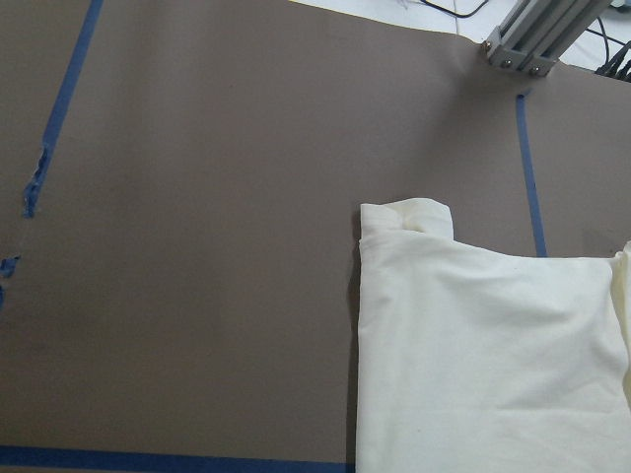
farther item, the point at (604, 164) vs the point at (218, 267) - the point at (604, 164)
estimated depth of the point at (61, 365) - 27 centimetres
camera-nearest of the point at (411, 282) and the point at (162, 402) - the point at (162, 402)
the point at (231, 144) camera depth - 36 centimetres
the point at (392, 174) camera depth - 38 centimetres
